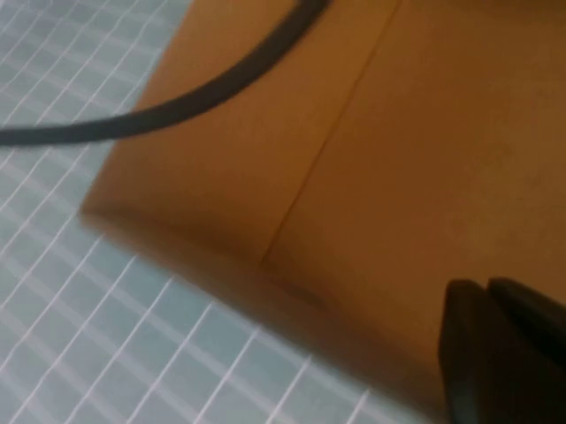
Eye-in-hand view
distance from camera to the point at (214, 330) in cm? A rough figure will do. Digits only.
43
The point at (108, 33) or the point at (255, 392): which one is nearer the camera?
point at (255, 392)
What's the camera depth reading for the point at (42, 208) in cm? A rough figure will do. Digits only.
56
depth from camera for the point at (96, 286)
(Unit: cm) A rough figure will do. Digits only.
49
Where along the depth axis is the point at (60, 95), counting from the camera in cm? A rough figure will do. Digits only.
64
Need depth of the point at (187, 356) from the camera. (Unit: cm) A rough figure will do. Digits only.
43
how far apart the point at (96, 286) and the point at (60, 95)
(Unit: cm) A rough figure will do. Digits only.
28
